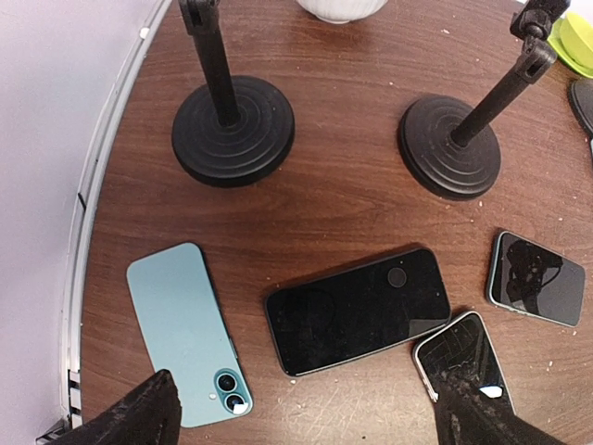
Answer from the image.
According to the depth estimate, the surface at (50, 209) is 25 centimeters from the camera.
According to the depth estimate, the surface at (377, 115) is 28 centimeters from the camera.
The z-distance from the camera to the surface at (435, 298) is 24 centimeters.
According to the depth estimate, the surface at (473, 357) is 23 centimeters from the camera.
